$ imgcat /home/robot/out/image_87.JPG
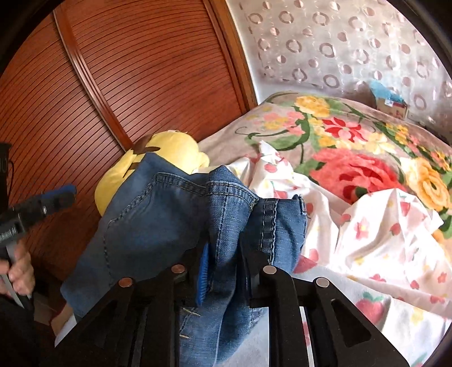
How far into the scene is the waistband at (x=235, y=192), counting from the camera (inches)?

approx. 4.5 inches

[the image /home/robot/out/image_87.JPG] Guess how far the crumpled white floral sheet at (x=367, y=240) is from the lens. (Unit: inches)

approx. 11.1 inches

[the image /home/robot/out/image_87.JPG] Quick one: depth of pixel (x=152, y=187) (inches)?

approx. 6.6 inches

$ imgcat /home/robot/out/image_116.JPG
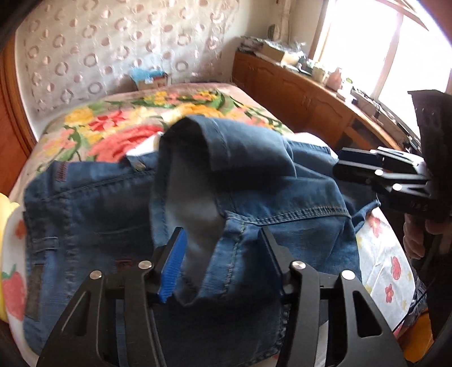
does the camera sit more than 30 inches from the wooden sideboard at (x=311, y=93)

yep

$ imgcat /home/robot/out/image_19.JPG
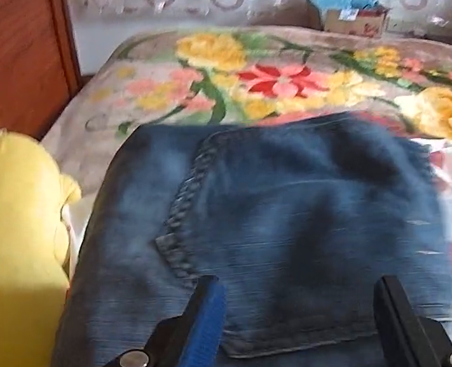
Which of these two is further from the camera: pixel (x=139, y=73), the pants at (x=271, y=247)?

pixel (x=139, y=73)

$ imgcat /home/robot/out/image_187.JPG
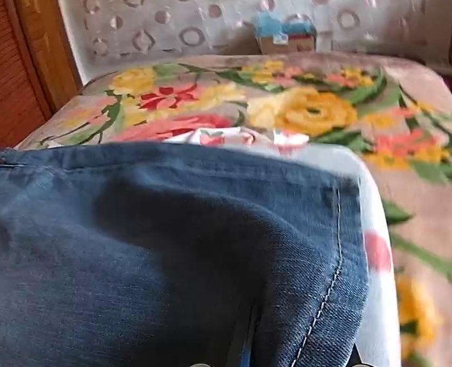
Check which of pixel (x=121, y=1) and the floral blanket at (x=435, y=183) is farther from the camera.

pixel (x=121, y=1)

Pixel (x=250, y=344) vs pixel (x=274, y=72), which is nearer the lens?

pixel (x=250, y=344)

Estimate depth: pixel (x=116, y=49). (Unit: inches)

approx. 82.5 inches

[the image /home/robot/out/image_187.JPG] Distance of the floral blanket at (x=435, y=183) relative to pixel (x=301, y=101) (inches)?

approx. 18.2 inches

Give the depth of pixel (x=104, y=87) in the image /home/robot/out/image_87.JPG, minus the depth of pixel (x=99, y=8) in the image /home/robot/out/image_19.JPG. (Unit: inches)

-55.1 inches

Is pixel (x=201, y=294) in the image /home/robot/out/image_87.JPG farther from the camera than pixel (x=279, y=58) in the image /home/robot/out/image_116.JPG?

nope

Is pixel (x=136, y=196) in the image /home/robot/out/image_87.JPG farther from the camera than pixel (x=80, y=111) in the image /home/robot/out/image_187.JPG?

nope

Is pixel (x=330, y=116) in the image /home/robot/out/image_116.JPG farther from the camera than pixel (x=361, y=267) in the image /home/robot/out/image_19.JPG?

yep

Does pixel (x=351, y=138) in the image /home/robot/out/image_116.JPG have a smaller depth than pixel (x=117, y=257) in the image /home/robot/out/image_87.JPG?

nope

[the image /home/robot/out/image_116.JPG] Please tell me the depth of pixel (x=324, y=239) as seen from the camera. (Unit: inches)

approx. 5.0 inches

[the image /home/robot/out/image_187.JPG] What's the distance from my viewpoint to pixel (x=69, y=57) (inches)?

approx. 80.0 inches

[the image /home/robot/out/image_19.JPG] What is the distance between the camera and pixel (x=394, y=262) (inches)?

approx. 7.3 inches

